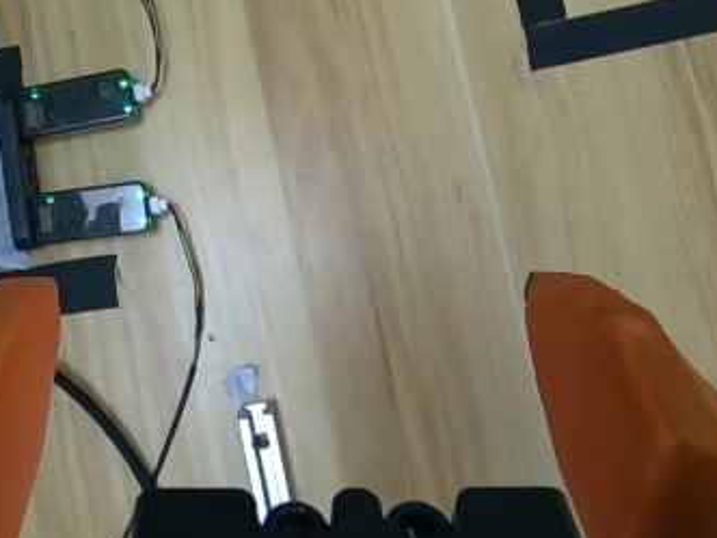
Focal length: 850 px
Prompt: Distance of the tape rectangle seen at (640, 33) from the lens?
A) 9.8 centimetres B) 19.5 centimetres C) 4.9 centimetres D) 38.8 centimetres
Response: D

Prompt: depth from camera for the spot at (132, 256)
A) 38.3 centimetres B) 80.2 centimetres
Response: A

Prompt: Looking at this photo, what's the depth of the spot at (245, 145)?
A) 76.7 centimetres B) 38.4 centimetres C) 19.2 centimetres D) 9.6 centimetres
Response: B

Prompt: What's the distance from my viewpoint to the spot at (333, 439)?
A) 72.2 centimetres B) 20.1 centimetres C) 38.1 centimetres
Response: C

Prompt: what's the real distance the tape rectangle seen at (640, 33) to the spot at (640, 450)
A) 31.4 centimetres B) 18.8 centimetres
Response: A

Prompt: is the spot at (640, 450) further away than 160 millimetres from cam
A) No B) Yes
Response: A

